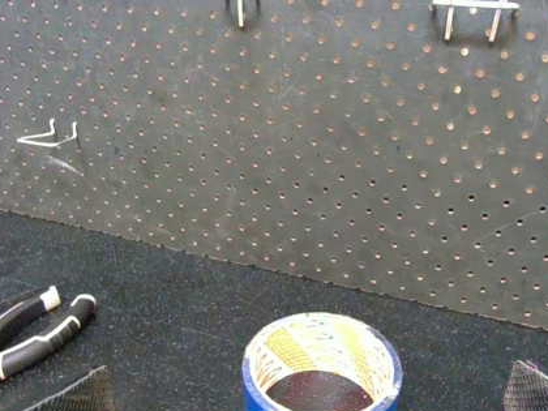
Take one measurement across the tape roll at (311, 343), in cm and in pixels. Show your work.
Physical span ≈ 8.2 cm
Opposite edges: (244, 391), (398, 391)
Apparent span = 398 - 244 = 154 px
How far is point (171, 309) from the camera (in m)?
0.36
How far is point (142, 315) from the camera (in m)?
0.35
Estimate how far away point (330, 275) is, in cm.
39.8
